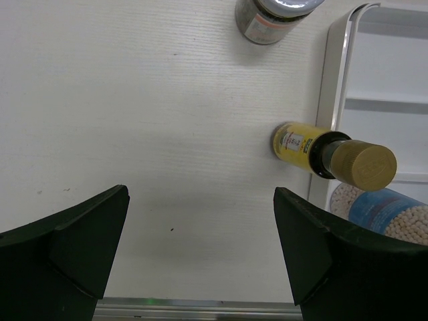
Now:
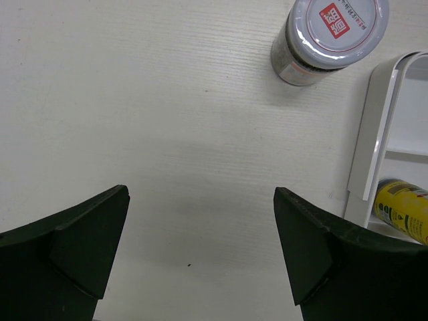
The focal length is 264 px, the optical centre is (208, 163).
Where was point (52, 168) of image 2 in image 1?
[19, 146]
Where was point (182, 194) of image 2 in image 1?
[159, 159]
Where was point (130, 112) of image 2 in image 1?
[98, 80]
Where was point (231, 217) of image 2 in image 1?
[209, 177]
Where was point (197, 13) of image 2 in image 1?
out of view
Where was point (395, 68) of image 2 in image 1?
[349, 20]
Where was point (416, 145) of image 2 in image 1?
[370, 95]
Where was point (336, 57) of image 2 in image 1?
[298, 5]
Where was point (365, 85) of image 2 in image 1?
[323, 41]
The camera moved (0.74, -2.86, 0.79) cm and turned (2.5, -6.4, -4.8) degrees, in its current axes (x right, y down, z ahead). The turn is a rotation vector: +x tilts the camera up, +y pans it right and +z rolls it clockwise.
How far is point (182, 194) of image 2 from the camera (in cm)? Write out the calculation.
In image 1: (159, 159)
Lens distortion: small
Corrected for the turn = (159, 159) rotated by (-2.5, 6.4, 4.8) degrees = (189, 168)
Shift in y = 168 − 194 = -26 px
Pixels from centre = 168 − 163 = 5 px
Depth = (focal length × move down − pixels from centre × move ahead) ÷ shift = (264 × (-2.86) − 5 × 0.79) ÷ (-26) = (-755.04 − 3.95) ÷ (-26) = -758.99 ÷ (-26) = 29.2 cm
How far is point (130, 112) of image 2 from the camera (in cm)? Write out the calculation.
In image 1: (98, 80)
Lens distortion: small
Corrected for the turn = (98, 80) rotated by (-2.5, 6.4, 4.8) degrees = (139, 88)
Shift in y = 88 − 112 = -24 px
Pixels from centre = 88 − 163 = -75 px
Depth = (focal length × move down − pixels from centre × move ahead) ÷ shift = (264 × (-2.86) − (-75) × 0.79) ÷ (-24) = (-755.04 − (-59.25)) ÷ (-24) = -695.79 ÷ (-24) = 29.0 cm
